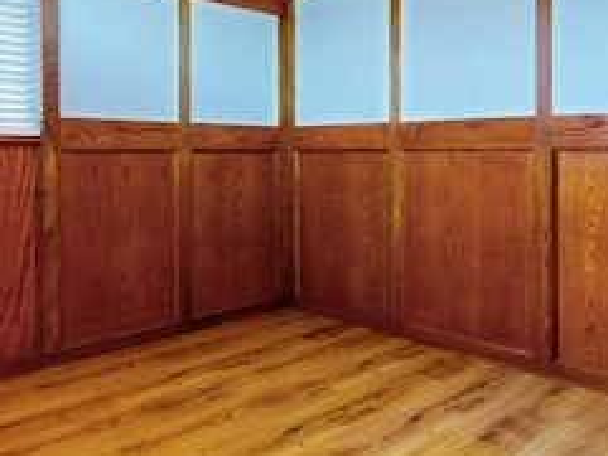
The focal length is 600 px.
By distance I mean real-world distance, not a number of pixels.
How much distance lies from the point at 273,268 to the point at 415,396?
162cm

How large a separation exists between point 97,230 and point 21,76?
2.76ft

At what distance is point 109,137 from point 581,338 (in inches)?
98.0

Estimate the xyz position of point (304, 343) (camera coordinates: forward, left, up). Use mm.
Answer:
(3325, -17, -593)

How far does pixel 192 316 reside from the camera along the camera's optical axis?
3.62 meters

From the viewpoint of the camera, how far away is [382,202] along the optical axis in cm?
346

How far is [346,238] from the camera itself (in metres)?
3.68

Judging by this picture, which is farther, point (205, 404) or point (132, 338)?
point (132, 338)

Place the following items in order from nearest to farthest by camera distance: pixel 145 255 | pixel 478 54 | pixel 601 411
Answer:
pixel 601 411, pixel 478 54, pixel 145 255

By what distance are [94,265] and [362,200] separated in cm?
150

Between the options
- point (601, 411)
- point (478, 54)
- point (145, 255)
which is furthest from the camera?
point (145, 255)

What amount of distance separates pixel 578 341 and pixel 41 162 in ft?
8.61

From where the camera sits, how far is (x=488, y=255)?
2973 mm

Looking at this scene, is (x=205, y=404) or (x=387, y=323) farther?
(x=387, y=323)

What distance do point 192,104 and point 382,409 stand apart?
2009 mm

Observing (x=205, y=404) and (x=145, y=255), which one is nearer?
(x=205, y=404)

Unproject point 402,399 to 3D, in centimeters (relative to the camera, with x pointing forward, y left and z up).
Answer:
(258, -42, -69)

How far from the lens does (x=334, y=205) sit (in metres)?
3.72

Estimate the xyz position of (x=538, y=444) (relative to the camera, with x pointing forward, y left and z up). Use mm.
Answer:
(2159, -826, -739)

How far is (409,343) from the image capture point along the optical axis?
3.31 m

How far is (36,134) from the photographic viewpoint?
9.73 feet

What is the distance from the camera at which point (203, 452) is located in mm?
2186

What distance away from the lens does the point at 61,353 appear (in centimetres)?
313
